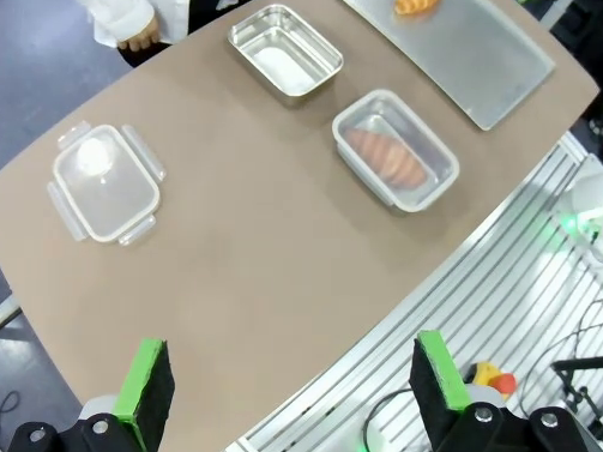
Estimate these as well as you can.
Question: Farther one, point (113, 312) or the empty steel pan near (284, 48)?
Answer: The empty steel pan near (284, 48)

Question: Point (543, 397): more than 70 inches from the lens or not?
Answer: No

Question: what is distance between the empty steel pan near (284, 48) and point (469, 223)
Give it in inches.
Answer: Approx. 17.5 inches

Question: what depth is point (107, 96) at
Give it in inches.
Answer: Approx. 27.2 inches

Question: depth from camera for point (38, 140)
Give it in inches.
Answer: Approx. 25.9 inches

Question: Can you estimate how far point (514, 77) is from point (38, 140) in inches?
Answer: Approx. 36.2 inches

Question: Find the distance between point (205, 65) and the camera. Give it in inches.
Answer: Approx. 28.5 inches

